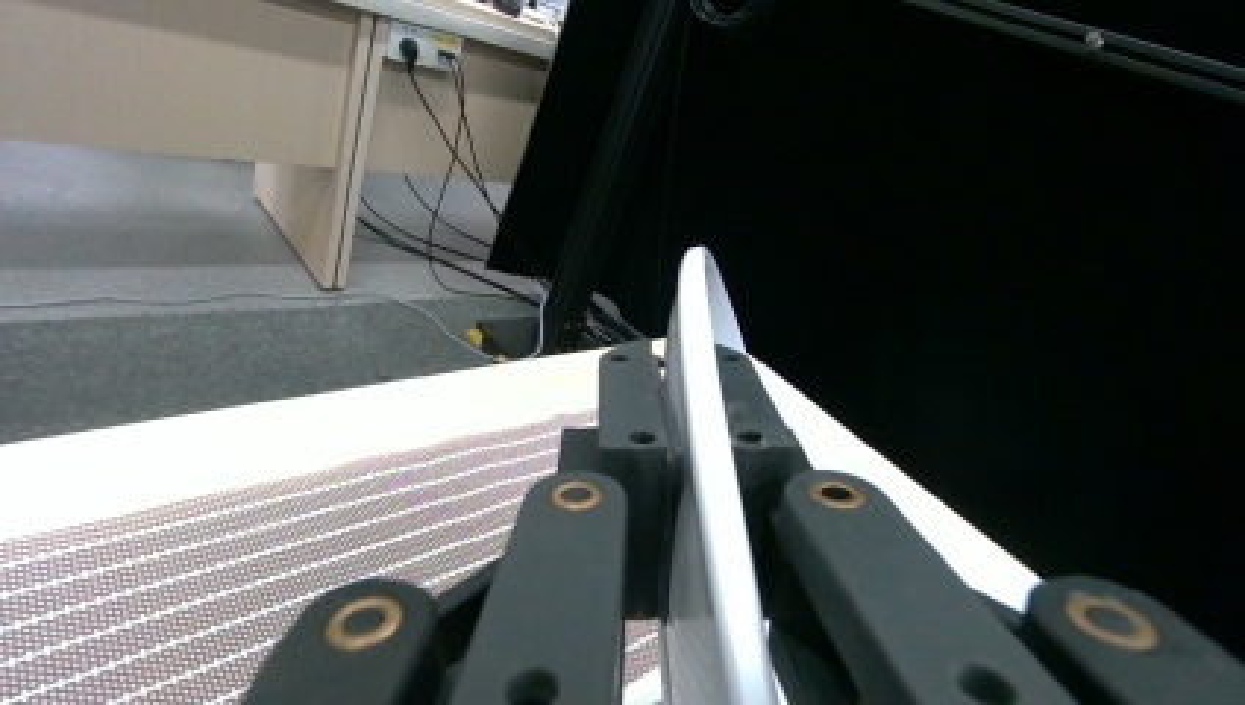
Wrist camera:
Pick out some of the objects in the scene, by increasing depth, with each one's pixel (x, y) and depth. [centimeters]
- striped woven placemat: [186, 600], 22.3 cm
- wooden desk: [303, 92], 134.3 cm
- white power strip: [433, 45], 141.5 cm

